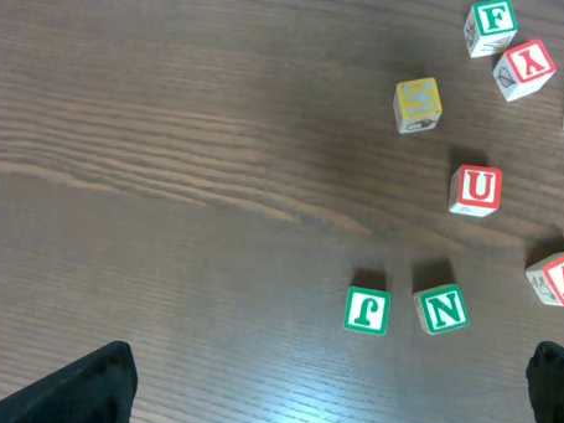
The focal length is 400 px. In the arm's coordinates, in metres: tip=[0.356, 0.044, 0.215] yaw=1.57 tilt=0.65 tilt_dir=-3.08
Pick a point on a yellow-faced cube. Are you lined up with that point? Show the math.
Yellow-faced cube: at (417, 98)
Going straight down, the gripper lands at: (340, 322)
Offset right in the picture ≈ 0.060 m
Offset up in the picture ≈ 0.170 m
Picture right, in the arm's axes = (cos(yaw), sin(yaw)) = (cos(1.57), sin(1.57)) = (0.001, 1.000)
Picture up, in the arm's axes = (-sin(yaw), cos(yaw)) = (-1.000, 0.001)
Move = offset right × picture right + offset up × picture up = 0.060 × (0.001, 1.000) + 0.170 × (-1.000, 0.001) = (-0.170, 0.060) m
Goal = tip + move = (0.356, 0.044) + (-0.170, 0.060) = (0.186, 0.104) m
Length of the move = √((-0.170)² + 0.060²) = 0.180 m
Lined up (within 0.02 m)? 0.180 ≥ 0.02, so no
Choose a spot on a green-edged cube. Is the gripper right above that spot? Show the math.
Green-edged cube: at (367, 311)
Going straight down, the gripper lands at: (340, 322)
Offset right in the picture ≈ 0.020 m
Offset up in the picture ≈ 0.009 m
Picture right, in the arm's axes = (cos(yaw), sin(yaw)) = (cos(1.57), sin(1.57)) = (0.001, 1.000)
Picture up, in the arm's axes = (-sin(yaw), cos(yaw)) = (-1.000, 0.001)
Move = offset right × picture right + offset up × picture up = 0.020 × (0.001, 1.000) + 0.009 × (-1.000, 0.001) = (-0.009, 0.020) m
Goal = tip + move = (0.356, 0.044) + (-0.009, 0.020) = (0.347, 0.064) m
Length of the move = √((-0.009)² + 0.020²) = 0.022 m
Lined up (within 0.02 m)? 0.022 ≥ 0.02, so no
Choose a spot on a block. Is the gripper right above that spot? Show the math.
Block: at (491, 22)
Going straight down, the gripper lands at: (340, 322)
Offset right in the picture ≈ 0.121 m
Offset up in the picture ≈ 0.234 m
Picture right, in the arm's axes = (cos(yaw), sin(yaw)) = (cos(1.57), sin(1.57)) = (0.001, 1.000)
Picture up, in the arm's axes = (-sin(yaw), cos(yaw)) = (-1.000, 0.001)
Move = offset right × picture right + offset up × picture up = 0.121 × (0.001, 1.000) + 0.234 × (-1.000, 0.001) = (-0.234, 0.121) m
Goal = tip + move = (0.356, 0.044) + (-0.234, 0.121) = (0.122, 0.165) m
Length of the move = √((-0.234)² + 0.121²) = 0.263 m
Lined up (within 0.02 m)? 0.263 ≥ 0.02, so no
